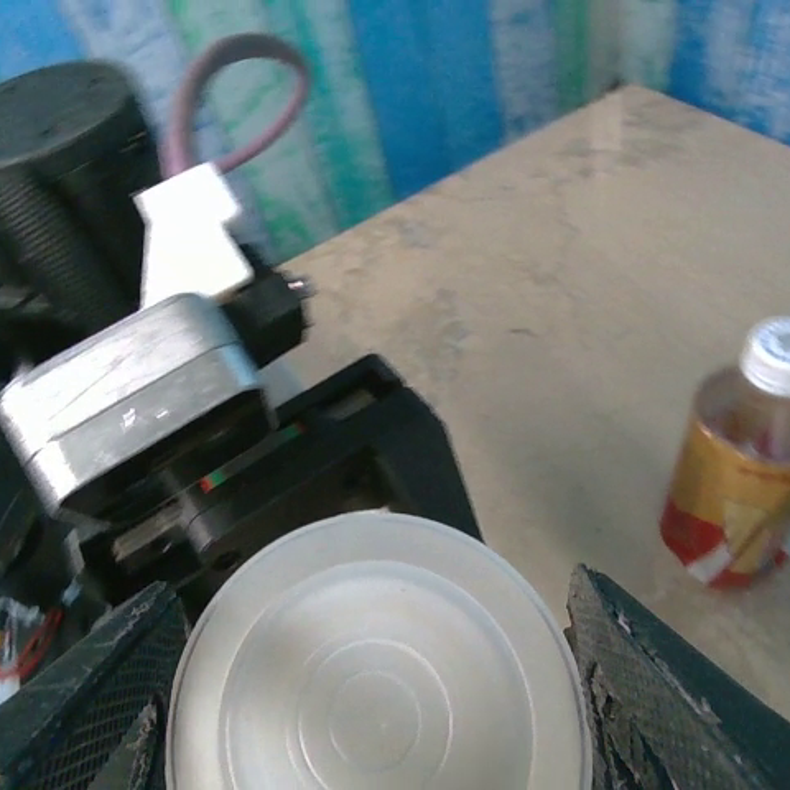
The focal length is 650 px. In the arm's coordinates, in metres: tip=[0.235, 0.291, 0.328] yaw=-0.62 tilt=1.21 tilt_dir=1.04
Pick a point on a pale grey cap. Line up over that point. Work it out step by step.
Pale grey cap: at (376, 659)
Where the gripper would land: (377, 611)
Gap right in the image ≈ 0.001 m
Gap up in the image ≈ -0.009 m
Image right, in the arm's axes = (cos(yaw), sin(yaw)) = (cos(-0.62), sin(-0.62)) = (0.814, -0.581)
Image up, in the arm's axes = (-sin(yaw), cos(yaw)) = (0.581, 0.814)
Move = gap right × image right + gap up × image up = 0.001 × (0.814, -0.581) + (-0.009) × (0.581, 0.814) = (-0.004, -0.008) m
New position = tip + move = (0.235, 0.291) + (-0.004, -0.008) = (0.231, 0.283) m
Length of the move = √((-0.004)² + (-0.008)²) = 0.009 m
Lined up before the move (within 0.02 m)? 0.009 < 0.02, so yes
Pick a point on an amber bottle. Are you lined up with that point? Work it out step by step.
Amber bottle: at (751, 456)
Where the gripper would land: (377, 611)
Gap right in the image ≈ 0.129 m
Gap up in the image ≈ 0.131 m
Image right, in the arm's axes = (cos(yaw), sin(yaw)) = (cos(-0.62), sin(-0.62)) = (0.814, -0.581)
Image up, in the arm's axes = (-sin(yaw), cos(yaw)) = (0.581, 0.814)
Move = gap right × image right + gap up × image up = 0.129 × (0.814, -0.581) + 0.131 × (0.581, 0.814) = (0.181, 0.032) m
New position = tip + move = (0.235, 0.291) + (0.181, 0.032) = (0.416, 0.323) m
Length of the move = √(0.181² + 0.032²) = 0.184 m
Lined up (within 0.02 m)? 0.184 ≥ 0.02, so no
